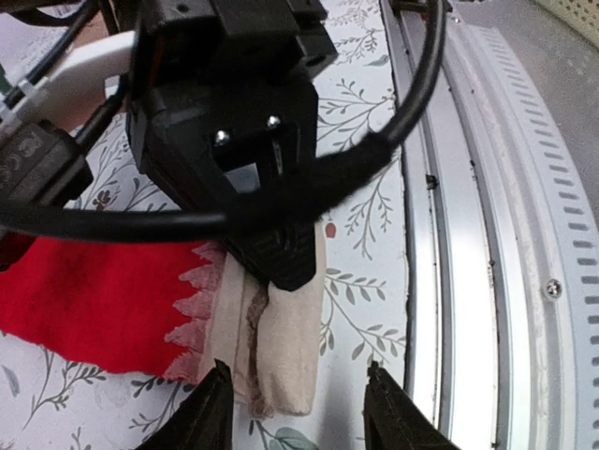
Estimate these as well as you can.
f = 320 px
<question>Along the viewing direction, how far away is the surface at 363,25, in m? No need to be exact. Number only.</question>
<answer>0.26</answer>
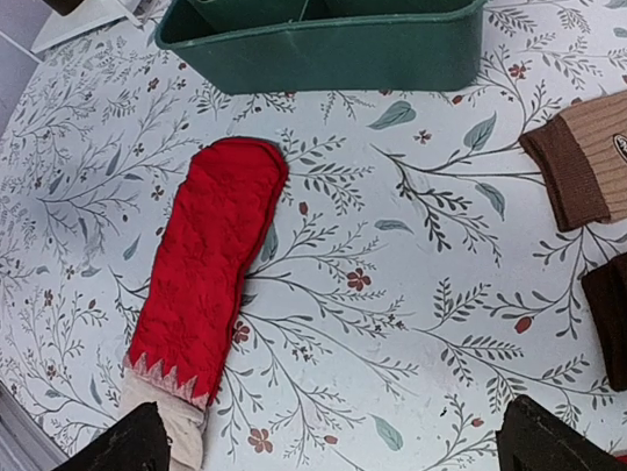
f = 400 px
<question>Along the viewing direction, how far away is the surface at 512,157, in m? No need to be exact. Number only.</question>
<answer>0.22</answer>
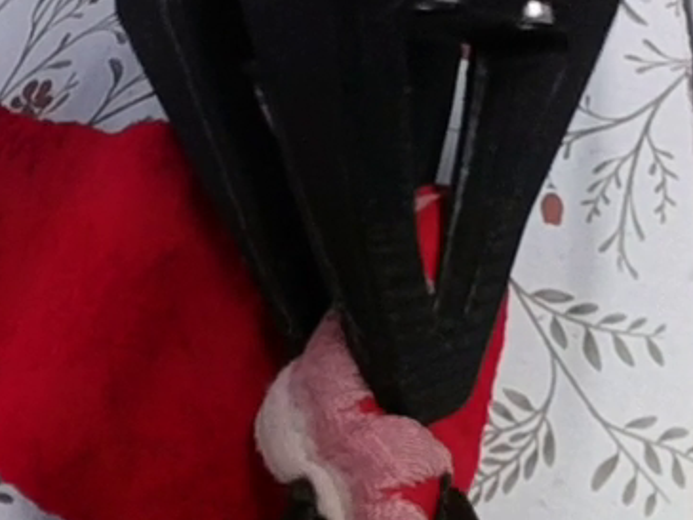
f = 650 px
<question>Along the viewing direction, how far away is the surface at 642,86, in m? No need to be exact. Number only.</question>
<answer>0.15</answer>
